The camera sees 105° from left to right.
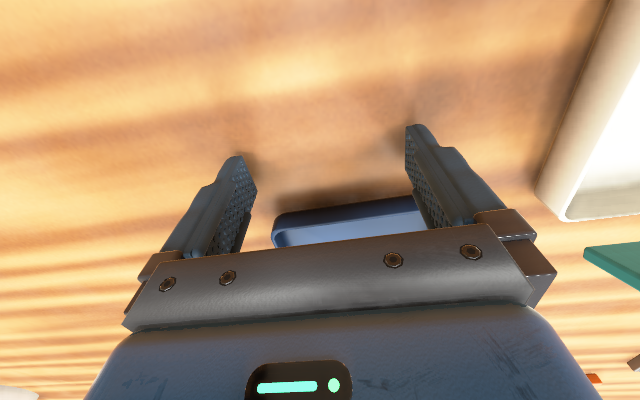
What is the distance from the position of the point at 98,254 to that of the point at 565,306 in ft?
1.522

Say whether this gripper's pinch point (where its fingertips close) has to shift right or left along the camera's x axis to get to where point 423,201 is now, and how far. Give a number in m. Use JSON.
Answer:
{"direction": "right", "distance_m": 0.047}

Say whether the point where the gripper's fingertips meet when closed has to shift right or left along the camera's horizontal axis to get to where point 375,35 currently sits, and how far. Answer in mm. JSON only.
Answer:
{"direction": "right", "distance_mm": 23}

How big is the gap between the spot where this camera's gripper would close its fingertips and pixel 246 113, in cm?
5.2

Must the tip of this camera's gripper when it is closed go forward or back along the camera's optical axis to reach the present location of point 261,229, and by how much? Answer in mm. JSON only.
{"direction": "forward", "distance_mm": 47}

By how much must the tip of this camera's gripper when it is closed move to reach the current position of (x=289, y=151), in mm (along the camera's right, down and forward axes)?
(-22, -7, 3)

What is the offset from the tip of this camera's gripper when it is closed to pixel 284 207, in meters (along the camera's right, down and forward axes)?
(-0.029, 0.029, 0.032)

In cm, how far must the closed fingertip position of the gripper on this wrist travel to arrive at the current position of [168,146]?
9.7

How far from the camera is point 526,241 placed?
0.069m

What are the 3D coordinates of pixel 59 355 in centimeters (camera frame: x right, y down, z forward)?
(-38.8, 23.2, 37.1)

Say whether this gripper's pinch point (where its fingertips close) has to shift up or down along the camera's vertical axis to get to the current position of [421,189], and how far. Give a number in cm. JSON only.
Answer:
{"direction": "down", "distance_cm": 1.8}

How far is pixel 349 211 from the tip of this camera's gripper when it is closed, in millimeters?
40

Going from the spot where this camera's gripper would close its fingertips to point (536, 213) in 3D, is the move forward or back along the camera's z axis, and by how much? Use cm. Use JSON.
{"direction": "forward", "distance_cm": 3.2}

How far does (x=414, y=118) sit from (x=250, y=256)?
0.119 m

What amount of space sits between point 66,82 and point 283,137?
116 mm

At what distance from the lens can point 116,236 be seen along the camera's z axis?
0.206m

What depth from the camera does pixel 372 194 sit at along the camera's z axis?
17.5 centimetres

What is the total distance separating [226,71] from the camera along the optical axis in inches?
5.00

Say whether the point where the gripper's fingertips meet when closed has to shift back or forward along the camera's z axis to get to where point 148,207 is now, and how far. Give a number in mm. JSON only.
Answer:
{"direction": "forward", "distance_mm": 34}

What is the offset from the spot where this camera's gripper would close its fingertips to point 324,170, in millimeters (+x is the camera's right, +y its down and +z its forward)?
(0, 4, 11)
